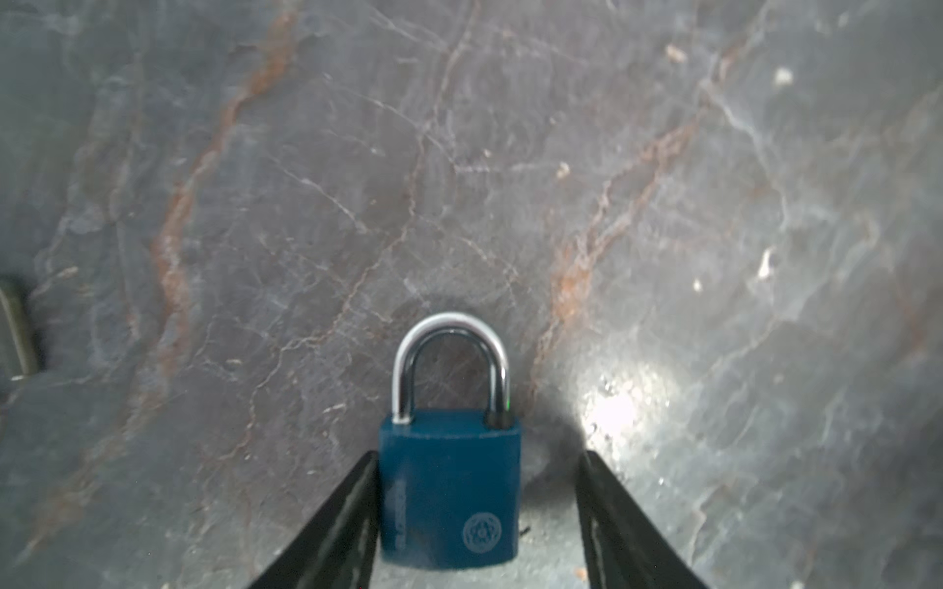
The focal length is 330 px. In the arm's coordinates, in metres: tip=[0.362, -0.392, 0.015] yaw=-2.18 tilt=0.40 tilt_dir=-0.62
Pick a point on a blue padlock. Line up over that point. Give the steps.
Blue padlock: at (448, 490)
Going straight down, the gripper lands at: (474, 474)
Error right in the picture ≈ -0.007 m
Error up in the picture ≈ 0.003 m
Picture right, in the arm's axes = (cos(yaw), sin(yaw)) = (cos(-2.18), sin(-2.18)) = (-0.572, -0.820)
Picture up, in the arm's axes = (-sin(yaw), cos(yaw)) = (0.820, -0.572)
Move = error right × picture right + error up × picture up = -0.007 × (-0.572, -0.820) + 0.003 × (0.820, -0.572) = (0.006, 0.004) m
Target = tip + move = (0.362, -0.392) + (0.006, 0.004) = (0.368, -0.388) m
Distance to move = √(0.006² + 0.004²) = 0.007 m
Lined up already (within 0.02 m)? 0.007 < 0.02, so yes
